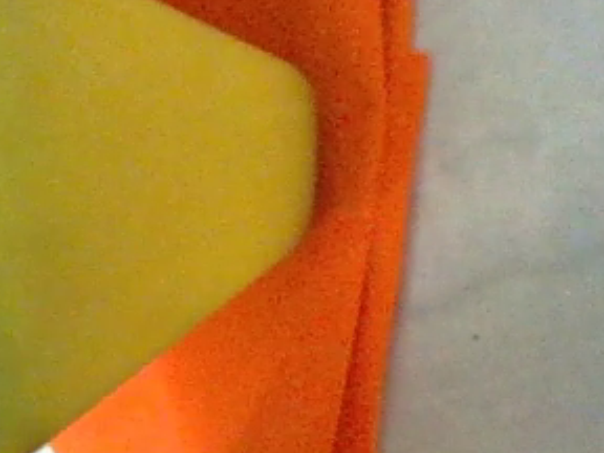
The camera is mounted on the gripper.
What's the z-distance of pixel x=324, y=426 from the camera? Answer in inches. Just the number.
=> 3.3
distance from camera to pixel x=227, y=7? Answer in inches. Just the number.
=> 3.1
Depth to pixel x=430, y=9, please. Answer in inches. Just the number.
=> 2.8
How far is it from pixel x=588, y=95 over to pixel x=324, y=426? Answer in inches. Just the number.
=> 1.5
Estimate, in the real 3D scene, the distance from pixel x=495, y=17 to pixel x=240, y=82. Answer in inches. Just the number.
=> 0.8
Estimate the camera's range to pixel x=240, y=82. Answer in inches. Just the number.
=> 2.5
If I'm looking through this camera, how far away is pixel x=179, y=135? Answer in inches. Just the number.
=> 2.3
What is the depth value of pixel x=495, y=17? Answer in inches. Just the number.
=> 2.7
